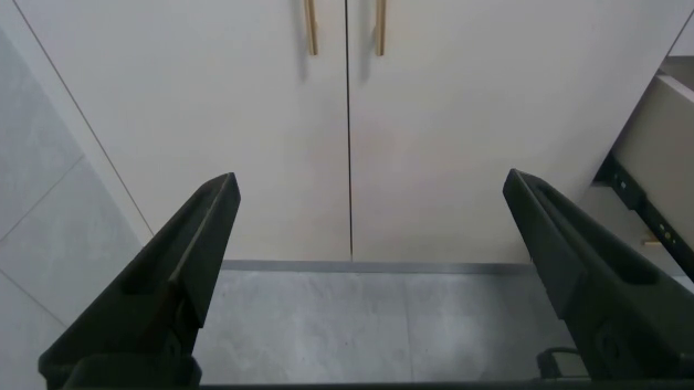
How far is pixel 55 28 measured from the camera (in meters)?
0.438

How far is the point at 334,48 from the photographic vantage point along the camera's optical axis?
0.444 meters

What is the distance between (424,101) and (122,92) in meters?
0.414

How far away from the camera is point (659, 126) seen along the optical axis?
0.469 m

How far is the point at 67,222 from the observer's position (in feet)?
1.776

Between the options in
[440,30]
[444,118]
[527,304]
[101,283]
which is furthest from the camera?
[527,304]

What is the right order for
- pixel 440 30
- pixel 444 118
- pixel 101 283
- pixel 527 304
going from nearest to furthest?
pixel 440 30 < pixel 444 118 < pixel 101 283 < pixel 527 304

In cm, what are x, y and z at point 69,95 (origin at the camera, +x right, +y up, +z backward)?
(-38.7, 13.9, -49.9)

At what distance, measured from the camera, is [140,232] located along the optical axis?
2.265 feet

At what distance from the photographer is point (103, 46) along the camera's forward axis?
1.483ft

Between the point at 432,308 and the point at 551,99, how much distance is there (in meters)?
0.477

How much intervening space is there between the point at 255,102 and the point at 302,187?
0.537 feet

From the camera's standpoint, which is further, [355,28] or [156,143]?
[156,143]

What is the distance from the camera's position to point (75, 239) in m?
0.556

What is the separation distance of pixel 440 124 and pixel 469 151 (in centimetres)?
7.0

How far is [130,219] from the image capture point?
0.667m

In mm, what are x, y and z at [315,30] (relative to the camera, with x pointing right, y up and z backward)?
(-36, 184, -405)

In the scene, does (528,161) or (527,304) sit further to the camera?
(527,304)

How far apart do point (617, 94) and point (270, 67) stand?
457 millimetres

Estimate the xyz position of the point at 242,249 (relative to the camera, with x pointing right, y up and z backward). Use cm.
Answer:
(-20.8, -10.7, -71.3)

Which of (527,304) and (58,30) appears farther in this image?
(527,304)

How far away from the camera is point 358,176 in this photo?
583mm

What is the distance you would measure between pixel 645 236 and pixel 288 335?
2.291 feet
